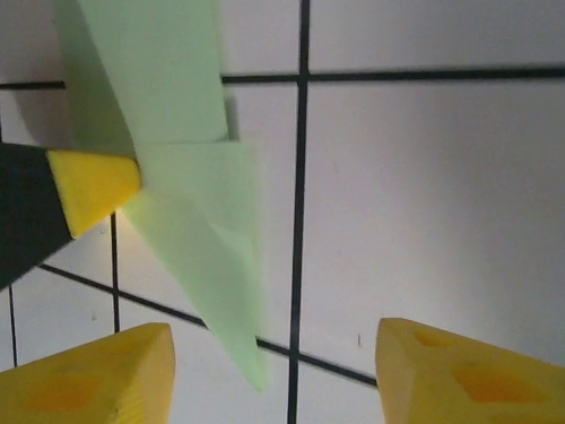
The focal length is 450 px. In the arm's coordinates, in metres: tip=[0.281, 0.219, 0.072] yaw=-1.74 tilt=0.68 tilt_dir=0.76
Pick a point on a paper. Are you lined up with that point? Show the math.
Paper: pixel (133, 0)
Where the gripper would land if lowered vertically: (375, 272)
Offset right in the picture ~ -0.104 m
Offset up in the picture ~ 0.104 m
Picture right, in the arm's axes = (cos(yaw), sin(yaw)) = (cos(-1.74), sin(-1.74)) = (-0.168, -0.986)
Picture up, in the arm's axes = (-sin(yaw), cos(yaw)) = (0.986, -0.168)
Move = offset right * picture right + offset up * picture up = -0.104 * (-0.168, -0.986) + 0.104 * (0.986, -0.168) = (0.120, 0.085) m
New position = tip + move = (0.281, 0.219) + (0.120, 0.085) = (0.401, 0.304) m
Distance to move = sqrt(0.120**2 + 0.085**2) = 0.147 m
Lined up (within 0.02 m)? 0.147 >= 0.02, so no
